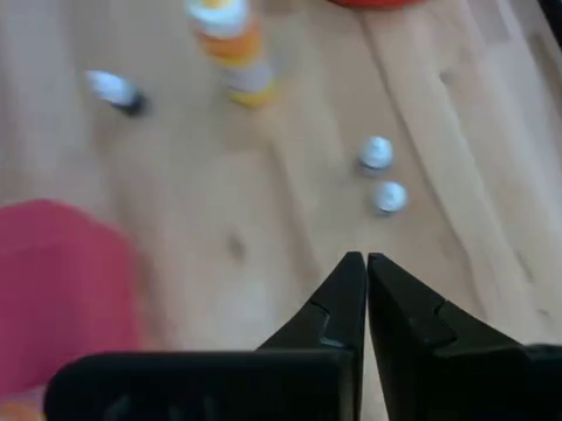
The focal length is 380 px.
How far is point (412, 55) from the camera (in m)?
0.294
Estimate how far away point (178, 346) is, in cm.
26.0
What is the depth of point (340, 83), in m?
0.291
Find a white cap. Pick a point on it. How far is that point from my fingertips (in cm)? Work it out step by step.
Where the fingertips would meet: pixel (372, 276), depth ~ 10.9 cm
White cap: pixel (221, 21), depth ~ 19.9 cm
Ahead = object depth - fingertip depth = 19.9 - 10.9 = 9.0 cm
Right of the fingertips ~ -7.0 cm
Down from the fingertips ~ -11.9 cm
Distance = sqrt(ahead**2 + right**2 + down**2) = sqrt(9.0**2 + (-7.0)**2 + (-11.9)**2) = 16.5 cm
